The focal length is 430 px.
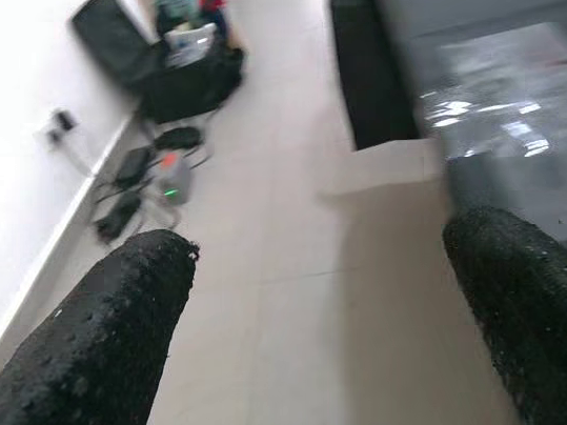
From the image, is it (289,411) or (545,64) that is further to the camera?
(289,411)

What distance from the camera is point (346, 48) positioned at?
33.35 inches

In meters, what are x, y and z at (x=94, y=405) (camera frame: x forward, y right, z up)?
(0.060, -0.026, -0.027)

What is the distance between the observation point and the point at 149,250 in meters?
0.085

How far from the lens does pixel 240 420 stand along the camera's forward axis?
0.886 m

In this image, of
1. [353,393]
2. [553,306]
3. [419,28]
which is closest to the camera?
[553,306]

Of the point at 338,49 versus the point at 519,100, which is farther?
the point at 338,49

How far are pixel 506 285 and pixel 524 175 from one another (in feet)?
0.337

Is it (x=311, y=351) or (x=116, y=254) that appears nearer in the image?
(x=116, y=254)

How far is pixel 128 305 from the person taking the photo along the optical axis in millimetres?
71

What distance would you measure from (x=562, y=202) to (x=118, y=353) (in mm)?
149

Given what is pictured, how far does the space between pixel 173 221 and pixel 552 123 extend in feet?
4.275

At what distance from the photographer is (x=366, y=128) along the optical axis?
0.954 metres

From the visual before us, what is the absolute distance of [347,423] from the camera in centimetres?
82.7

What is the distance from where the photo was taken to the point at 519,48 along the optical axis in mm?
229

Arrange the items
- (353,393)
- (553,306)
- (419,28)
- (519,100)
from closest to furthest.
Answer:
(553,306), (519,100), (419,28), (353,393)

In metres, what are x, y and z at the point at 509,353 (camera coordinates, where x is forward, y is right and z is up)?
(0.077, 0.041, -0.026)

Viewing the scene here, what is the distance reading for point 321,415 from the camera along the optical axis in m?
0.847

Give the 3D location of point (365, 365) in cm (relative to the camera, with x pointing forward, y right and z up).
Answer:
(87.7, 16.4, -31.3)

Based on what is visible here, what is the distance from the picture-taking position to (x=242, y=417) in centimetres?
88.8

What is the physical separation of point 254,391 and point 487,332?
90.8 centimetres

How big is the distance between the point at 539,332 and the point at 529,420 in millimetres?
16
